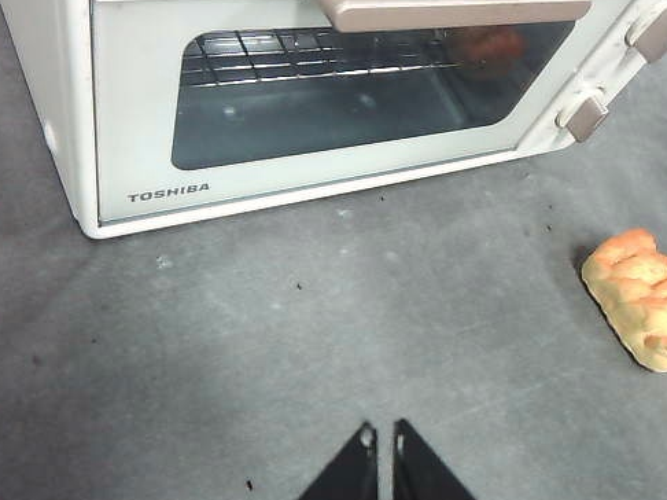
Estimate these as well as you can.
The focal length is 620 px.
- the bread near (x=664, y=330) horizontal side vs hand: right
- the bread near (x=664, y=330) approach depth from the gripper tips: 0.279 metres
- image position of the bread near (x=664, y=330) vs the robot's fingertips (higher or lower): higher
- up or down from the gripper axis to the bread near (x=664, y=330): down
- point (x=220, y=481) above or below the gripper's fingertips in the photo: below
